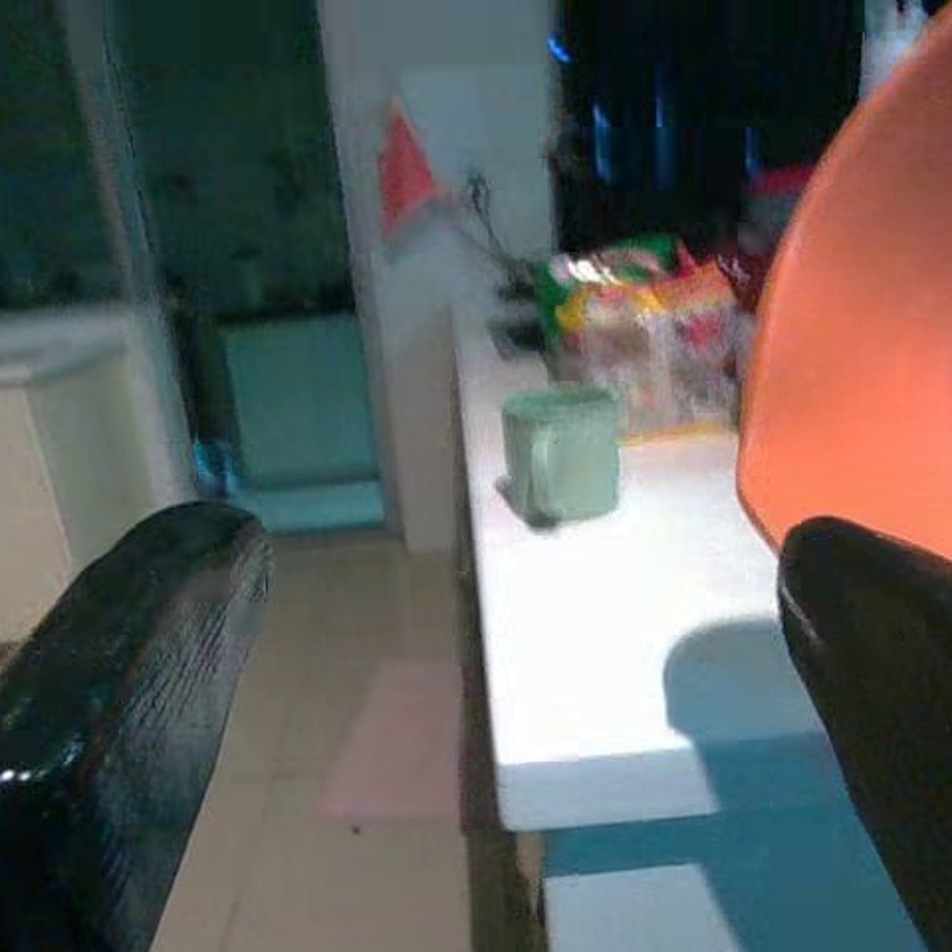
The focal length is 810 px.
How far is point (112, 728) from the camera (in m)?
0.062
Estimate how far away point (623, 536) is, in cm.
51.3
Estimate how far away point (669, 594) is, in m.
0.429
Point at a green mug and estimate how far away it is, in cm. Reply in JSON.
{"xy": [566, 453], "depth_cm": 51.1}
